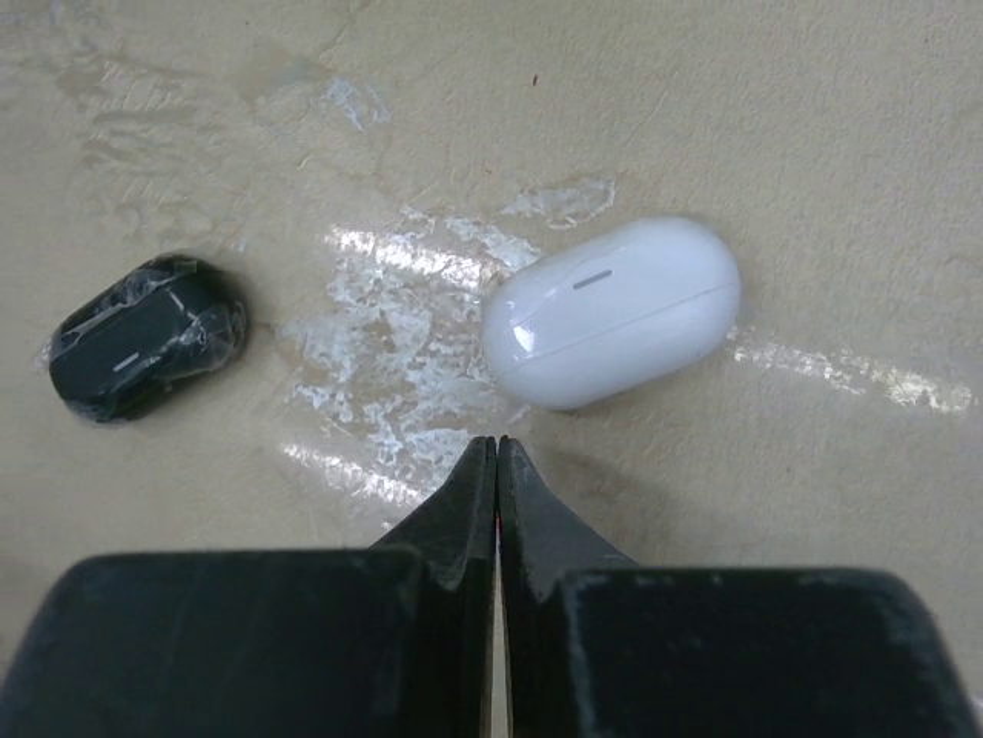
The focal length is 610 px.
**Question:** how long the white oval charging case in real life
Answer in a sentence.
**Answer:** The overall length of the white oval charging case works out to 64 millimetres.

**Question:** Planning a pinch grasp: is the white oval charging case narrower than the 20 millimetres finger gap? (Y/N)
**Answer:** N

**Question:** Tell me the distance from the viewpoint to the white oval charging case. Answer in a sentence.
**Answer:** The white oval charging case lies at roughly 146 millimetres from the camera.

